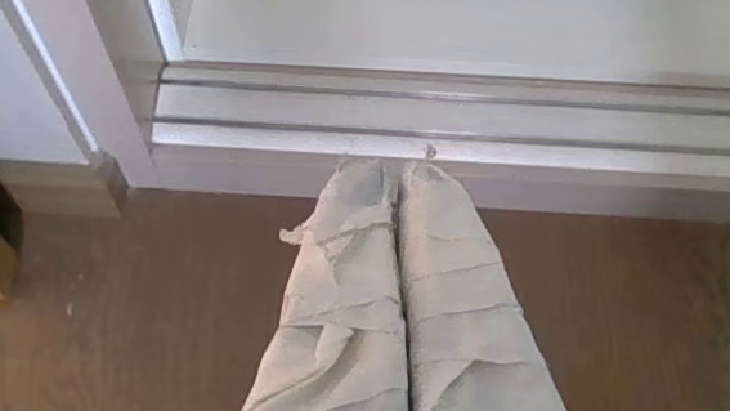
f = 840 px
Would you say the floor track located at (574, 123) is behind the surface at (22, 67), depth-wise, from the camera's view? yep
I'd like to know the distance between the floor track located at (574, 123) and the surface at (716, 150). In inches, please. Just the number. 4.6
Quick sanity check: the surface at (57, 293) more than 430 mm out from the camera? yep
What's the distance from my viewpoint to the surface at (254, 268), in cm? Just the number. 71.8
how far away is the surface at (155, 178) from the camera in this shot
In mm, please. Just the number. 735
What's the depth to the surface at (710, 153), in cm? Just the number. 71.3
